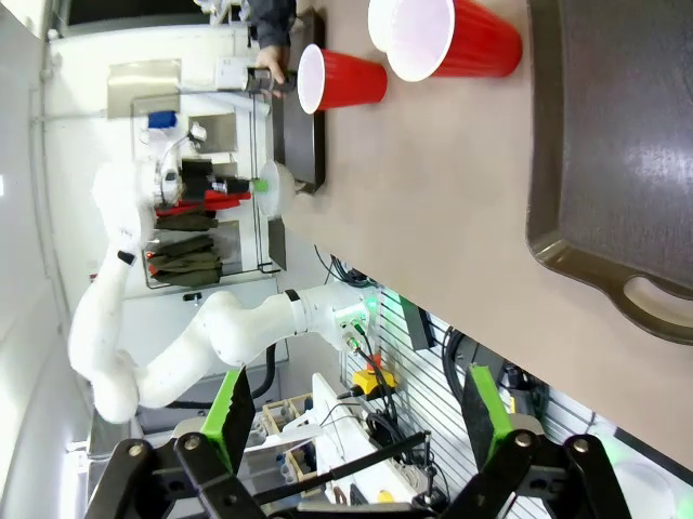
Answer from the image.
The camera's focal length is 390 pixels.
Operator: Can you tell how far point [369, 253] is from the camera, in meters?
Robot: 0.652 m
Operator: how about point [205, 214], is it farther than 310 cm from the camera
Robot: yes
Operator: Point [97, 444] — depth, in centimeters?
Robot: 332.9 cm
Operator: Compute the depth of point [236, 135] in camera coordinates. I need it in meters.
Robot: 4.028 m
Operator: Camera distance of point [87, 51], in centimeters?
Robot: 294.4 cm
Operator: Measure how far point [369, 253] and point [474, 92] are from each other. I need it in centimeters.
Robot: 33.3 cm
